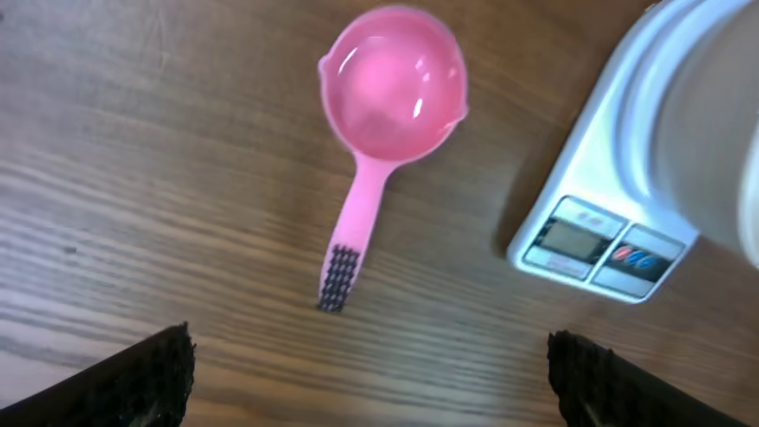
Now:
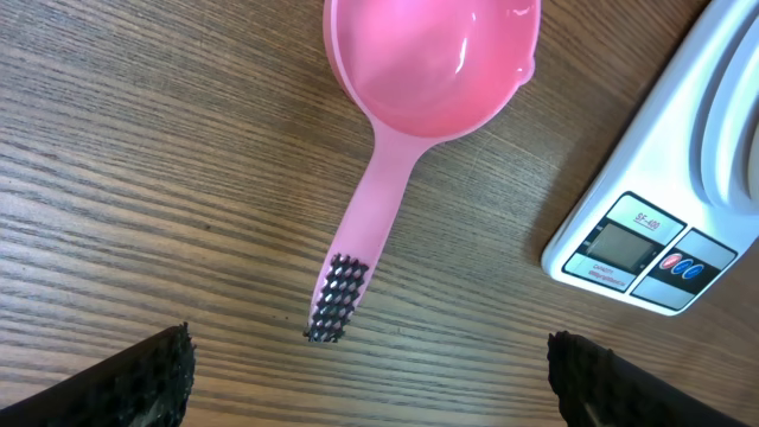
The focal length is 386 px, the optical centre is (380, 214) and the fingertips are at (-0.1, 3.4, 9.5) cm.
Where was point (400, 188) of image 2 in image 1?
[377, 197]
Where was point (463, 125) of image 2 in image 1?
[419, 152]
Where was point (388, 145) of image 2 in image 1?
[366, 168]
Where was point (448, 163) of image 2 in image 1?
[421, 179]
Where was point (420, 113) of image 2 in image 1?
[389, 145]
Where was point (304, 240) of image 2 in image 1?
[315, 240]
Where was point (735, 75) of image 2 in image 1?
[635, 103]
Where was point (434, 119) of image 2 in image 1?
[399, 148]
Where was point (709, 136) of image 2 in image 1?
[625, 150]
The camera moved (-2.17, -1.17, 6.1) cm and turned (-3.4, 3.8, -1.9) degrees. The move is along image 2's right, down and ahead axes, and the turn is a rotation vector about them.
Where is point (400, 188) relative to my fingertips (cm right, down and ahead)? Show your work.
Same point in image 1: (377, 197)
Lens distortion: small
Without the rotation = (377, 197) rotated by (3.4, -3.8, 1.9) degrees = (352, 173)
Parallax in x = 352 - 400 = -48 px
Pixels from centre = 352 - 380 = -28 px
Depth = (focal length * move right - pixels from centre * move ahead) / parallax = (386 * (-2.17) - (-28) * 6.1) / (-48) = (-837.62 - (-170.8)) / (-48) = -666.82 / (-48) = 13.9 cm
Right of the camera = (x - centre x) * depth / focal length = (400 - 380) * 13.9 / 386 = 0.7 cm
Down from the camera = (y - centre y) * depth / focal length = (188 - 214) * 13.9 / 386 = -0.9 cm
From the fingertips = (right, down, depth) - fingertips = (0.7, -0.9, 13.9) - (-0.1, 3.4, 9.5) = (0.8, -4.3, 4.4) cm
Between the fingers? no
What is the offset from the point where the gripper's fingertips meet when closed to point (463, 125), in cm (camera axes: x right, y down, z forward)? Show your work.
Same point in image 1: (419, 152)
Lens distortion: small
Without the rotation = (419, 152) rotated by (3.4, -3.8, 1.9) degrees = (396, 130)
Parallax in x = 396 - 463 = -67 px
Pixels from centre = 396 - 380 = 16 px
Depth = (focal length * move right - pixels from centre * move ahead) / parallax = (386 * (-2.17) - 16 * 6.1) / (-67) = (-837.62 - 97.6) / (-67) = -935.22 / (-67) = 14.0 cm
Right of the camera = (x - centre x) * depth / focal length = (463 - 380) * 14.0 / 386 = 3.0 cm
Down from the camera = (y - centre y) * depth / focal length = (125 - 214) * 14.0 / 386 = -3.2 cm
From the fingertips = (right, down, depth) - fingertips = (3.0, -3.2, 14.0) - (-0.1, 3.4, 9.5) = (3.1, -6.6, 4.5) cm
Between the fingers? no
